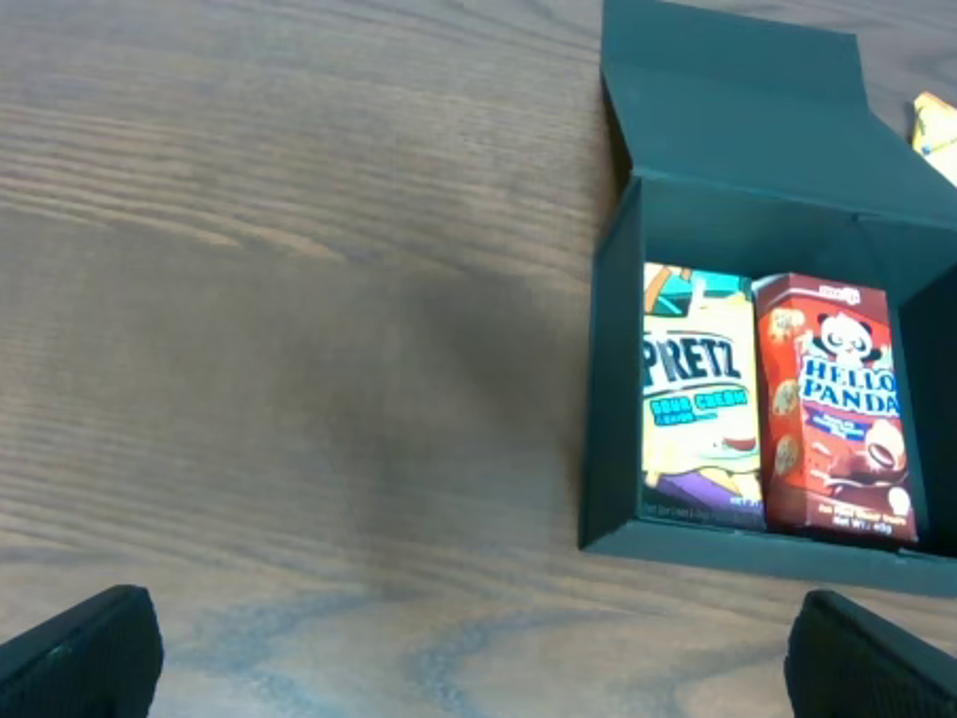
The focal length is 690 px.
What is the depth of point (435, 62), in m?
0.473
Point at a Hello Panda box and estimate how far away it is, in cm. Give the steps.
Location: (837, 475)
Edges: (763, 413), (899, 406)
Apparent size = sqrt((899 - 763)^2 + (413 - 406)^2) = 136 px
Real size ≈ 6.8 cm
Depth = focal length * real size / apparent size = 690 * 6.8 / 136 = 34.5 cm
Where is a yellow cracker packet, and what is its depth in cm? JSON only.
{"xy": [955, 140], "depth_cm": 46.3}
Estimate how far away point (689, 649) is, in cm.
34.0
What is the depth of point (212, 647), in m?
0.319
